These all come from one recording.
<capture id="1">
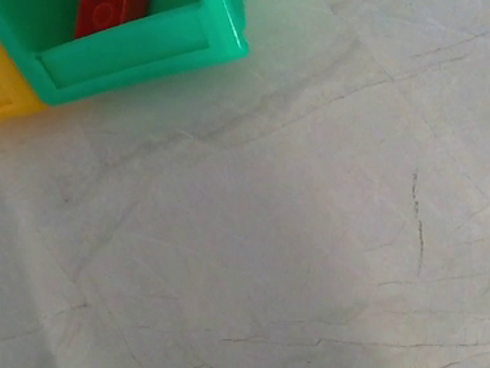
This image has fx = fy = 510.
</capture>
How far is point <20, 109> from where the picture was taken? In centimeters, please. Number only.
28.5
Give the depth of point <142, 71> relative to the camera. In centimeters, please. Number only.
25.5
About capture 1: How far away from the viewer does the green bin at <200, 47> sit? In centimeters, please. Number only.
24.1
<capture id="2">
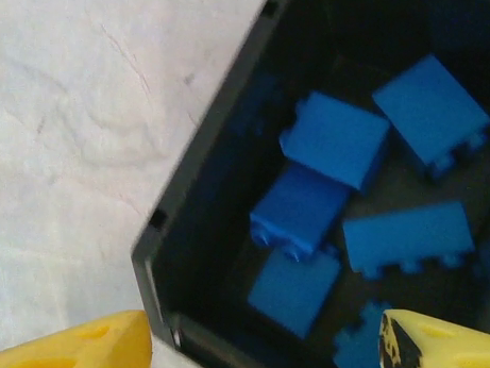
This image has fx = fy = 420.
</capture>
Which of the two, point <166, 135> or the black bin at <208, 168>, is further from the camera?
point <166, 135>
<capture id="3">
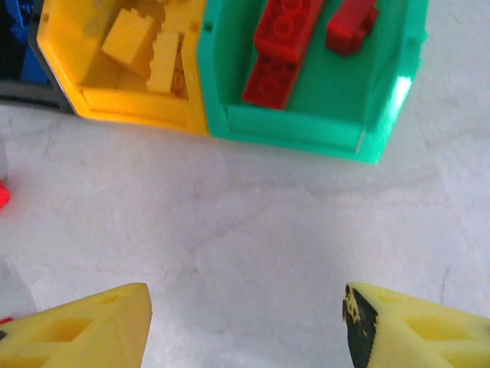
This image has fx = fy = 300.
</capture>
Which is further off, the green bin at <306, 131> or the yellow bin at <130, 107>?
yellow bin
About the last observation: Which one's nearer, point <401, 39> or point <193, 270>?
point <401, 39>
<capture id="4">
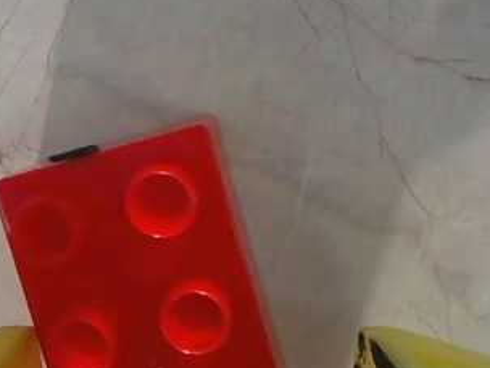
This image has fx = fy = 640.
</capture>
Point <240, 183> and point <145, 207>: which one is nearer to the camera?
point <145, 207>
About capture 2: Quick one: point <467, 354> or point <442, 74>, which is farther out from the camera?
point <442, 74>
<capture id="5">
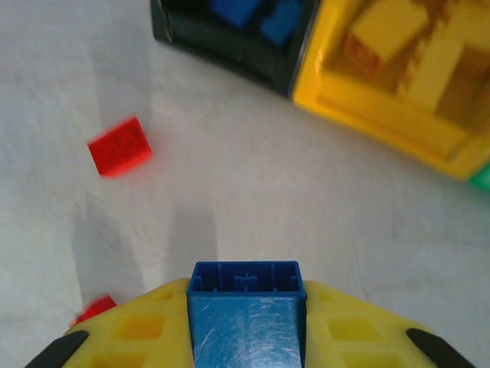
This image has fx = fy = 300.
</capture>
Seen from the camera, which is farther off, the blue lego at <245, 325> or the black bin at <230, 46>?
black bin
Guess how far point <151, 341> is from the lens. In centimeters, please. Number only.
6.0
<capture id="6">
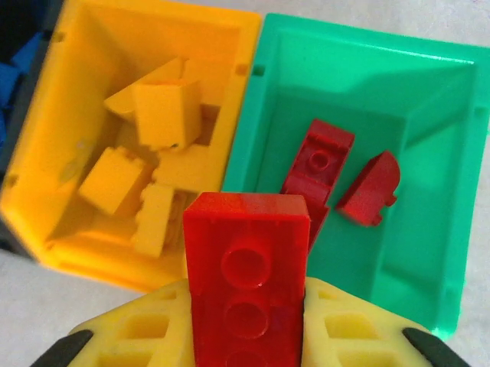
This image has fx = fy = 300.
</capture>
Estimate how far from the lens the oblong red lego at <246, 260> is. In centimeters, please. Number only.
7.0
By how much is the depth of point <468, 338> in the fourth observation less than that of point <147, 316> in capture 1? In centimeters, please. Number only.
16.1
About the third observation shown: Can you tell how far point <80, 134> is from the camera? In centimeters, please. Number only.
29.2
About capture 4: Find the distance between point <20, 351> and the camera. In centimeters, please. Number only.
8.3
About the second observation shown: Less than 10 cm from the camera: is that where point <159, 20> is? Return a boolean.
false
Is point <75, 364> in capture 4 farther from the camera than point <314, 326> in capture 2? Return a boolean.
false
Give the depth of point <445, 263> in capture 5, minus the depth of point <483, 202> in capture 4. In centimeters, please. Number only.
10.5
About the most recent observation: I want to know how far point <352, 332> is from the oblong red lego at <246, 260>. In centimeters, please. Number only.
3.0
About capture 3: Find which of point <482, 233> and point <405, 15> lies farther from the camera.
point <482, 233>
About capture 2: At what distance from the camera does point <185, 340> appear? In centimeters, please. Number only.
18.5
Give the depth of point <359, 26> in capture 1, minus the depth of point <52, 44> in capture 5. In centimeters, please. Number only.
-4.2
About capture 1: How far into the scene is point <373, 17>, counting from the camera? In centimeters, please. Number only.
24.5
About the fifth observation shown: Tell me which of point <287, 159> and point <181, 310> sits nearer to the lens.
point <181, 310>
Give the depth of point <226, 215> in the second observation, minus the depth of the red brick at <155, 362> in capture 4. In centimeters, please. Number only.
10.1
